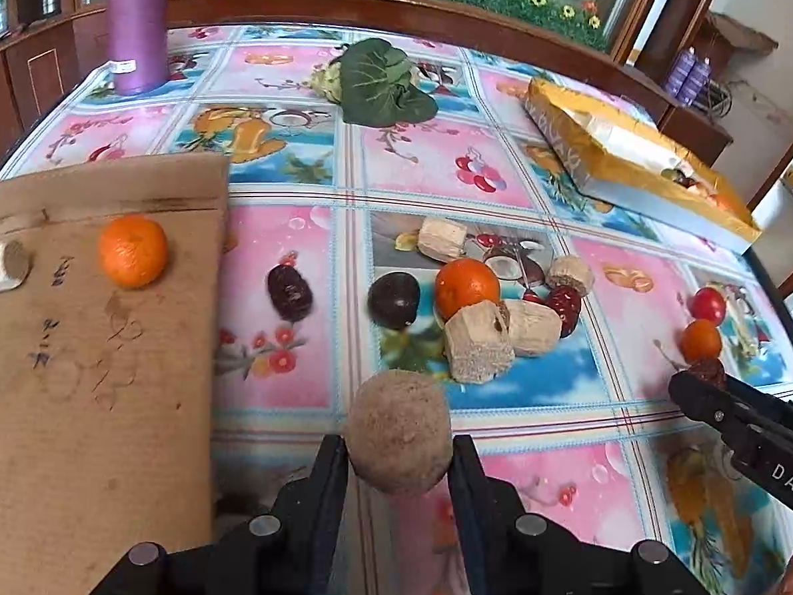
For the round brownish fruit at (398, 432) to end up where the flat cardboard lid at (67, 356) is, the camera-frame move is 153 millimetres to the left, 16 millimetres up and 41 millimetres forward.
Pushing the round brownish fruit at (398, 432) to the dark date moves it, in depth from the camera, farther
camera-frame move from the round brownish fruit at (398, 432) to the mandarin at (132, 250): 121 millimetres to the left, 64 millimetres up and 53 millimetres forward
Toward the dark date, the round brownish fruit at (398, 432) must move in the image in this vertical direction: up.
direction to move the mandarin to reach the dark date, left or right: right
